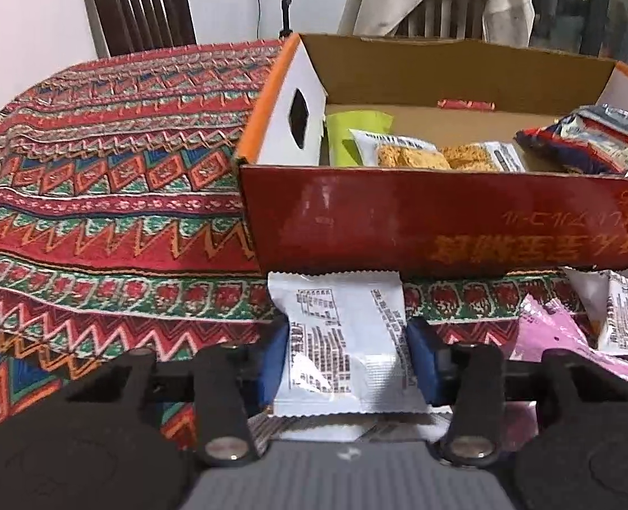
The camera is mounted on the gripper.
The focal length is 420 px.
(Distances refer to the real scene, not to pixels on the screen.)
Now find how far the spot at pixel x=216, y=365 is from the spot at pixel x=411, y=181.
~11.1 centimetres
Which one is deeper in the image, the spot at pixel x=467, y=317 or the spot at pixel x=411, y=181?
the spot at pixel x=467, y=317
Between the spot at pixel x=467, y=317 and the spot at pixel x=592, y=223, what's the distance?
~8.1 centimetres
